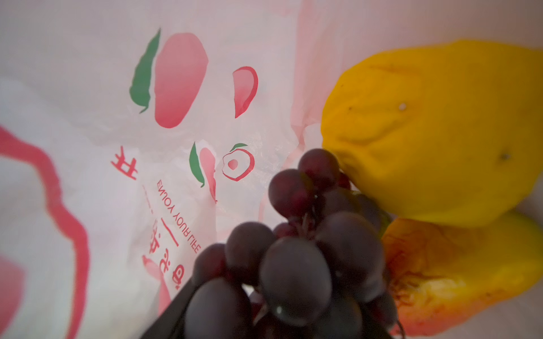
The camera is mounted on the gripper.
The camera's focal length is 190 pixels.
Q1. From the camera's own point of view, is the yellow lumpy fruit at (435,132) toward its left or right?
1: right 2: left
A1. 1: right

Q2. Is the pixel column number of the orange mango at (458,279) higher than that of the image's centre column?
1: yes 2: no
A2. 1: yes

